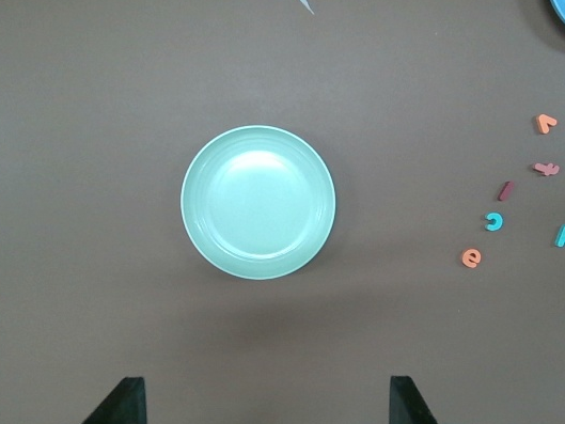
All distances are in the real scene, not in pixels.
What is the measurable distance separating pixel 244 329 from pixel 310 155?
0.257 m

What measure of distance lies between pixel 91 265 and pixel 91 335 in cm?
10.1

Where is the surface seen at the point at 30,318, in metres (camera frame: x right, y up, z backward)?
(-0.350, -0.149, -0.575)

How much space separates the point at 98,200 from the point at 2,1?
26.8 cm

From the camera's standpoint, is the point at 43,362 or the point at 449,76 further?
the point at 43,362

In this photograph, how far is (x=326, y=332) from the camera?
575 millimetres

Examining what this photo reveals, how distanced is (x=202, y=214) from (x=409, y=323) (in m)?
0.325

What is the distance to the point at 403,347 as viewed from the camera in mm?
577

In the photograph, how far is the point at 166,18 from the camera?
53.4cm

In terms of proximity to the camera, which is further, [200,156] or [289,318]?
[289,318]

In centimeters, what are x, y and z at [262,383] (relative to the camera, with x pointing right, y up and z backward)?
(-2.9, -24.7, -58.4)

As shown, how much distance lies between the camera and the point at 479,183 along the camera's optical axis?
0.553 meters

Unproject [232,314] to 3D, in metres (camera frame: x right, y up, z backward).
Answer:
(-0.069, -0.143, -0.573)

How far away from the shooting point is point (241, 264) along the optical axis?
0.550 m

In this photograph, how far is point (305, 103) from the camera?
543mm

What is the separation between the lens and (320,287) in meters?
0.568

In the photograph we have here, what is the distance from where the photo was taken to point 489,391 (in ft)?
1.917

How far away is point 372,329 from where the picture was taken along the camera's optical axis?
57.4cm

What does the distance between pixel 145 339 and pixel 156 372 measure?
5.1 cm

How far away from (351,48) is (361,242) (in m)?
0.254

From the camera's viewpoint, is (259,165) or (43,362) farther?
(43,362)
